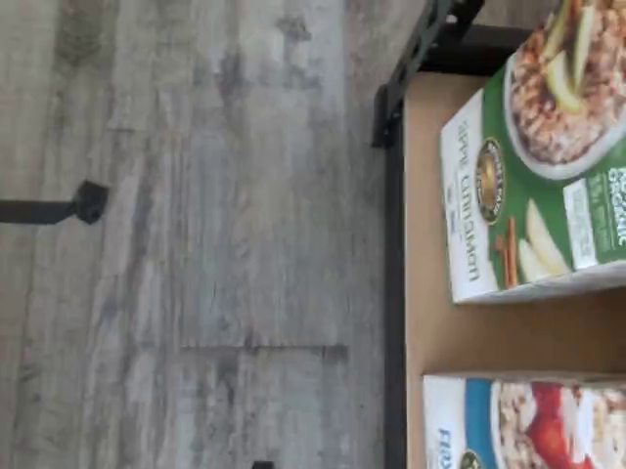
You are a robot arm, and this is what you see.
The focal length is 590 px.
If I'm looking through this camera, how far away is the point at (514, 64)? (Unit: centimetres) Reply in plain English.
The camera is separated from the point at (514, 64) by 31.2 centimetres.
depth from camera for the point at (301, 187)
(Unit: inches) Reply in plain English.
In camera coordinates, the point at (301, 187) has a depth of 19.6 inches.
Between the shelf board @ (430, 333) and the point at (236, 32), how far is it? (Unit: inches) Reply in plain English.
The distance separating the point at (236, 32) and the shelf board @ (430, 333) is roughly 12.3 inches.
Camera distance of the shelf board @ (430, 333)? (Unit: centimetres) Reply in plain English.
The range from the camera to the shelf board @ (430, 333) is 40.2 centimetres.
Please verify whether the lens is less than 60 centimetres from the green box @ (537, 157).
yes
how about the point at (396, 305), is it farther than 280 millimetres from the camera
yes
